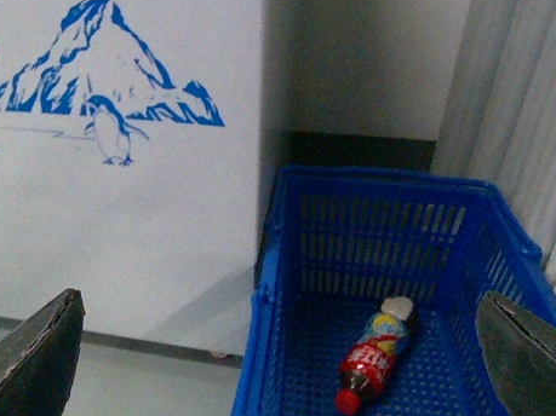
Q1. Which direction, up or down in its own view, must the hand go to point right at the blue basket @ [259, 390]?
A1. down

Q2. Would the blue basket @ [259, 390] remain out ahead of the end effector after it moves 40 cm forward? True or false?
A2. false

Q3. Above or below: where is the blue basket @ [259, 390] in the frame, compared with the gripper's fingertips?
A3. below

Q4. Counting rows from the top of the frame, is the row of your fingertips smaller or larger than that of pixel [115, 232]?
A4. larger

